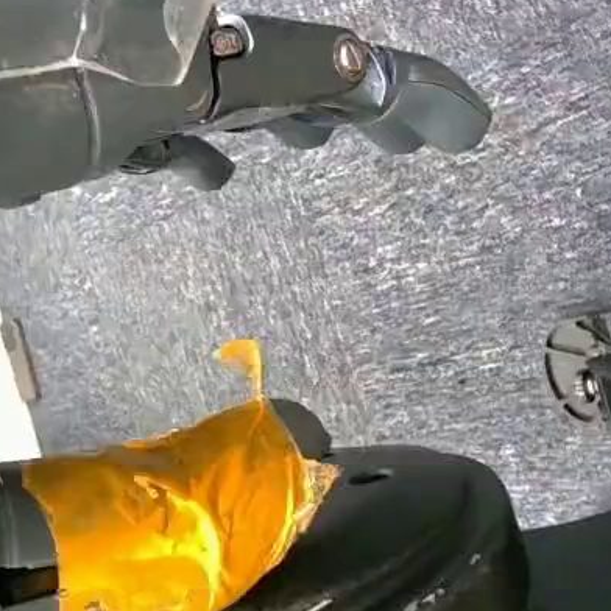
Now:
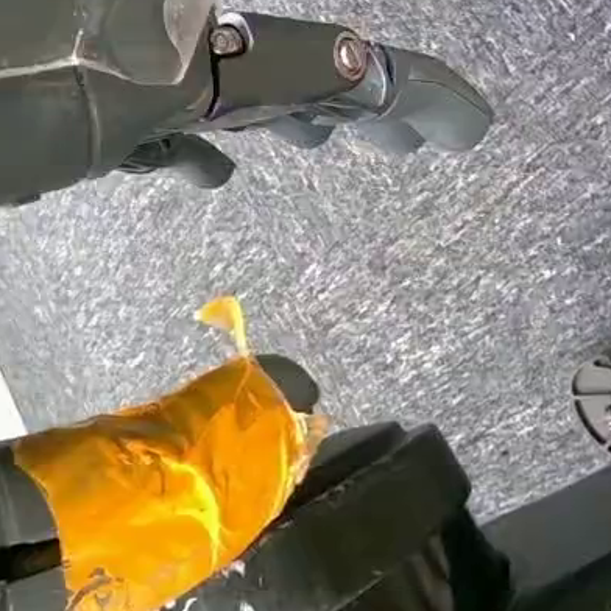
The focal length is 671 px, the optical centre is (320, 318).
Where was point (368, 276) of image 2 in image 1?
[372, 174]
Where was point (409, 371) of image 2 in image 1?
[389, 280]
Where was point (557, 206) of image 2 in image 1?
[588, 156]
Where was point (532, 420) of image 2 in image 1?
[497, 357]
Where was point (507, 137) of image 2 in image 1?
[558, 67]
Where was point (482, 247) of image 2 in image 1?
[498, 176]
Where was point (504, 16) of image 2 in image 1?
out of view
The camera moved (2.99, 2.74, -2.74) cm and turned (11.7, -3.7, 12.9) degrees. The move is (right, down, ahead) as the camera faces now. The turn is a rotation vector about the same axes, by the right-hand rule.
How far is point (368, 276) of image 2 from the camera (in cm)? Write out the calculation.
In image 1: (372, 174)
Lens distortion: small
With the camera's turn undone = (372, 174) rotated by (-11.7, 3.7, -12.9) degrees = (396, 299)
Parallax in x = 396 − 368 = 28 px
Pixels from centre = 396 − 320 = 76 px
Depth = (focal length × move right − pixels from centre × move ahead) ÷ parallax = (671 × 2.99 − 76 × (-2.74)) ÷ 28 = (2006.29 − (-208.24)) ÷ 28 = 2214.53 ÷ 28 = 79.1 cm
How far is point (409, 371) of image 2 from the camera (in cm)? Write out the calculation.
In image 1: (389, 280)
Lens distortion: small
With the camera's turn undone = (389, 280) rotated by (-11.7, 3.7, -12.9) degrees = (439, 397)
Parallax in x = 439 − 409 = 30 px
Pixels from centre = 439 − 320 = 119 px
Depth = (focal length × move right − pixels from centre × move ahead) ÷ parallax = (671 × 2.99 − 119 × (-2.74)) ÷ 30 = (2006.29 − (-326.06)) ÷ 30 = 2332.35 ÷ 30 = 77.7 cm
